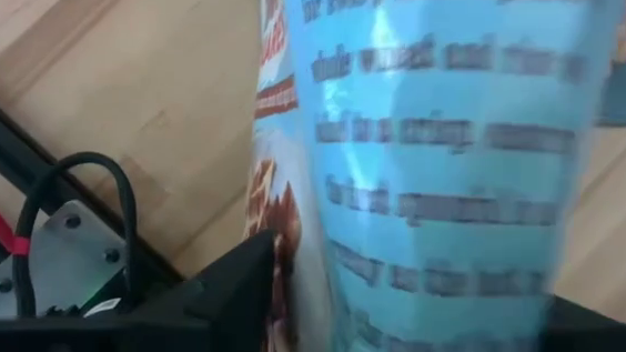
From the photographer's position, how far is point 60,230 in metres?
0.208

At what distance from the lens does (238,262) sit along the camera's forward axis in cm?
8.1

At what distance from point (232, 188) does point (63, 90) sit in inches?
4.89

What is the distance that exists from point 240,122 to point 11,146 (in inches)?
5.29

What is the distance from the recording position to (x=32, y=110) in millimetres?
228

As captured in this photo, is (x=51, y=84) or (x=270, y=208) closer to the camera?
(x=270, y=208)

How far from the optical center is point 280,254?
0.098m

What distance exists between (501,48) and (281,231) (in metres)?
0.071

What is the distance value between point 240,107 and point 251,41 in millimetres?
44

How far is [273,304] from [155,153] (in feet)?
0.595

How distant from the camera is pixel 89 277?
0.213 m

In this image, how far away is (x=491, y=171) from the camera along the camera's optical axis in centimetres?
4.7

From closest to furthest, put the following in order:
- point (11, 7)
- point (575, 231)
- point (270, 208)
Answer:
1. point (270, 208)
2. point (11, 7)
3. point (575, 231)

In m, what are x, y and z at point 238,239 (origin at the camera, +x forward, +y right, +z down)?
(0.255, -0.053, 0.045)

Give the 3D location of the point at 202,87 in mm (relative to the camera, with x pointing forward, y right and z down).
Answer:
(240, -74, -59)

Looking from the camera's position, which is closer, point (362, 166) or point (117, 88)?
point (362, 166)

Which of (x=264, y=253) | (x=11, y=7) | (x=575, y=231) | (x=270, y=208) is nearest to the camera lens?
(x=264, y=253)

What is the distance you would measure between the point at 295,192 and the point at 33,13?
0.778 feet

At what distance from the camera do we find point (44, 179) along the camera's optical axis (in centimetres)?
20.6

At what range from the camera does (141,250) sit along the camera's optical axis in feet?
0.752

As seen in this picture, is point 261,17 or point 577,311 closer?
point 577,311

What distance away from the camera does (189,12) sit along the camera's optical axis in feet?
0.766

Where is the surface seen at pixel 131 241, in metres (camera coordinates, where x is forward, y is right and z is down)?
(0.215, -0.110, 0.040)
